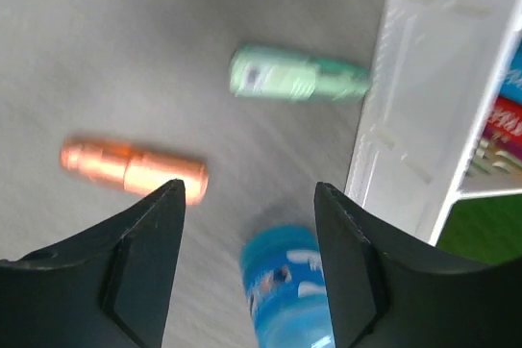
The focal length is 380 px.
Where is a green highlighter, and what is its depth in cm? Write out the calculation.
Pixel: (265, 71)
Edges: (298, 100), (302, 54)
Span in pixels = √((302 − 298)² + (100 − 54)²) = 46 px
True span ≈ 2.7 cm
Distance = focal length × true span ÷ span in pixels = 380 × 2.7 ÷ 46 = 22.3 cm
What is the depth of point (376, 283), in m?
0.072
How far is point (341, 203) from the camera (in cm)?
11.3
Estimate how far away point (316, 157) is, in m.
0.260
